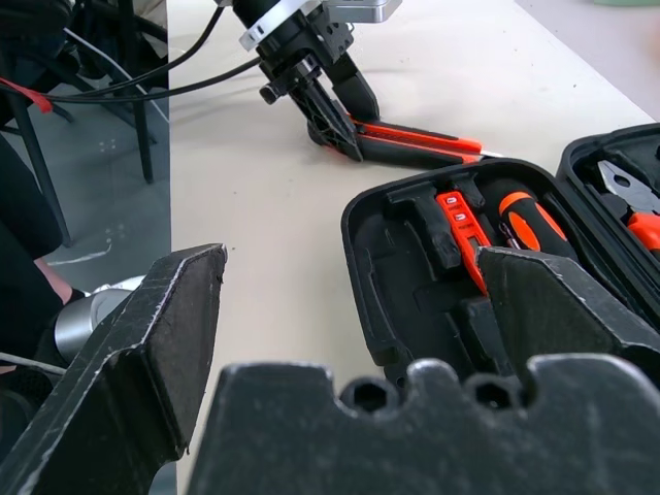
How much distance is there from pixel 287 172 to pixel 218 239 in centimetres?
7.6

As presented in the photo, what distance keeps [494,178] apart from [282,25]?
0.563 feet

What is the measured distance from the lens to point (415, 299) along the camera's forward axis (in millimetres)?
232

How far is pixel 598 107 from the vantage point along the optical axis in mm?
337

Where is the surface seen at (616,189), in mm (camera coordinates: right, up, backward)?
(179, 34, -251)

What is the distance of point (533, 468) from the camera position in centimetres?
4.0

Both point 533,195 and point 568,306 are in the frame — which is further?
point 533,195

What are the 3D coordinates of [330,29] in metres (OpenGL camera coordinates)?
(0.003, 0.145, -0.275)

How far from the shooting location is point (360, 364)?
0.222 metres

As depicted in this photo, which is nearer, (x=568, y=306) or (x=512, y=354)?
(x=568, y=306)

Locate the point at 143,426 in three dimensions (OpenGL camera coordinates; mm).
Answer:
(-28, -28, -61)

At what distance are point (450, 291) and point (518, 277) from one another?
0.510ft

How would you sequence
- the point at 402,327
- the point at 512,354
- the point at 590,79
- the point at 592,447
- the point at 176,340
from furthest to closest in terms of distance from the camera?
the point at 590,79 → the point at 402,327 → the point at 512,354 → the point at 176,340 → the point at 592,447

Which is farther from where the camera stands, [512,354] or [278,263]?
[278,263]

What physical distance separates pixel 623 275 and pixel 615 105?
0.201 meters

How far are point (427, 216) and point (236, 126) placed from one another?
0.636 ft

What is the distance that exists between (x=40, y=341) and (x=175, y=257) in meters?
0.405

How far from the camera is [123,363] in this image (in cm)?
5.7

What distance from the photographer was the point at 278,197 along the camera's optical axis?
30.0 cm

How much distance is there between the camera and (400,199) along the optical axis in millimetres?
258

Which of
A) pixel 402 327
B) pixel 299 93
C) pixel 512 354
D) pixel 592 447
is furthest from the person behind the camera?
pixel 299 93

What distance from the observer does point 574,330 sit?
0.066 metres

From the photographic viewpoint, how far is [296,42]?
27.0 centimetres
